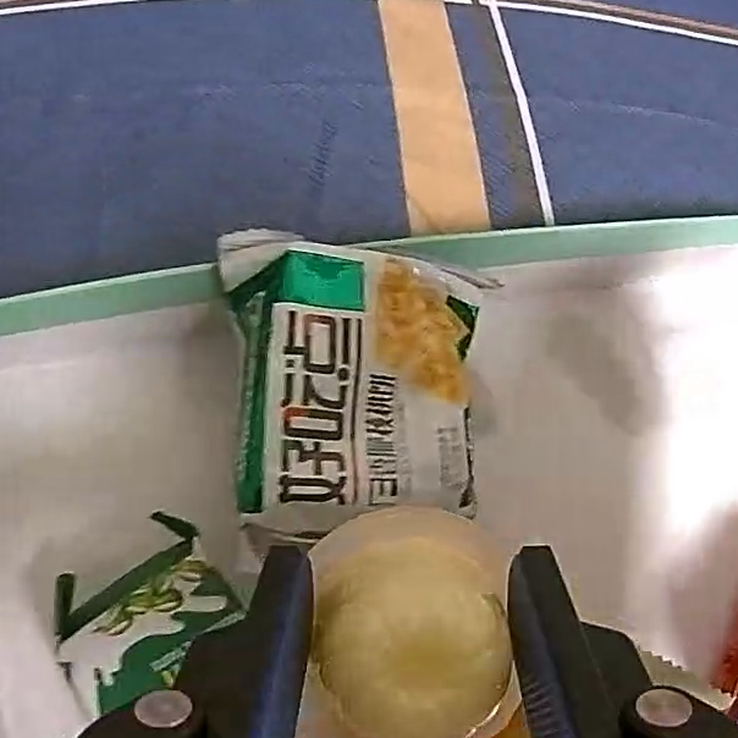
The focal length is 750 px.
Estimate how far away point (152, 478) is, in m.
0.177
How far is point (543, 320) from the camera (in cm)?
21.5
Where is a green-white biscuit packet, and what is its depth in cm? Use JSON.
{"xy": [354, 339], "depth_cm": 16.2}
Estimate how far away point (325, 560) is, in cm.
12.2
